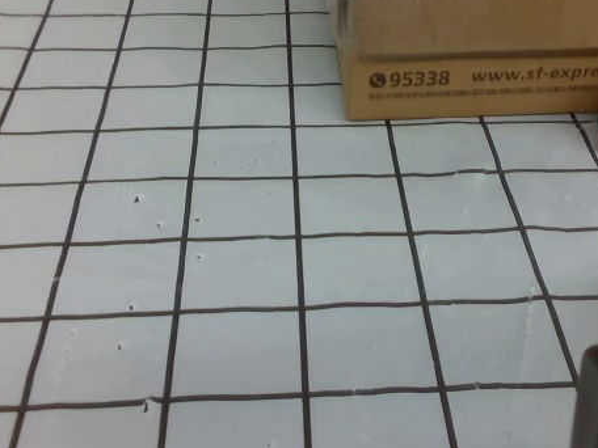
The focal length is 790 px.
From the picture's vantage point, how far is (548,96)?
1.293 feet

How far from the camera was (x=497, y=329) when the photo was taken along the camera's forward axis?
11.87 inches

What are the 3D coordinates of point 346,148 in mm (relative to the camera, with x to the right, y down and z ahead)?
(23, -37, 387)

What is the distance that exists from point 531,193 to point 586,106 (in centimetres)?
7.3

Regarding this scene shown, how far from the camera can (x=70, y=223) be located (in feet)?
1.15

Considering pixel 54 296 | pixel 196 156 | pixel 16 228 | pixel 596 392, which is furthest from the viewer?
pixel 196 156

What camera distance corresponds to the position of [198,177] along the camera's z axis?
37.2cm

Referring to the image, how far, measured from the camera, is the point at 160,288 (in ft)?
1.05

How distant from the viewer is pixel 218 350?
11.68 inches

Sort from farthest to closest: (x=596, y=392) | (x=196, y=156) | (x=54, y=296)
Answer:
(x=196, y=156) > (x=54, y=296) > (x=596, y=392)

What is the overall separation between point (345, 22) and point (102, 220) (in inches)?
5.66

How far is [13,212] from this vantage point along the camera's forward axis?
1.165ft

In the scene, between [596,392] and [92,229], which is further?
[92,229]

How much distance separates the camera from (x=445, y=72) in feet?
1.25

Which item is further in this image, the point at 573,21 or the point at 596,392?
the point at 573,21

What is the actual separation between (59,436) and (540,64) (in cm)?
26.9

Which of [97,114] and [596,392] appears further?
[97,114]

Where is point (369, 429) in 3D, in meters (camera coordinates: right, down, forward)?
(0.024, 0.070, 0.271)

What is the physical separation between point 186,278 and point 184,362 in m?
0.04

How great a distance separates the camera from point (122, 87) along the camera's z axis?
0.43 meters

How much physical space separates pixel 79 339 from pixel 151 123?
140 mm

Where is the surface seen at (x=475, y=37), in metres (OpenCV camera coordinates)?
(0.082, -0.087, 0.365)

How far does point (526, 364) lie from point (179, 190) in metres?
0.17
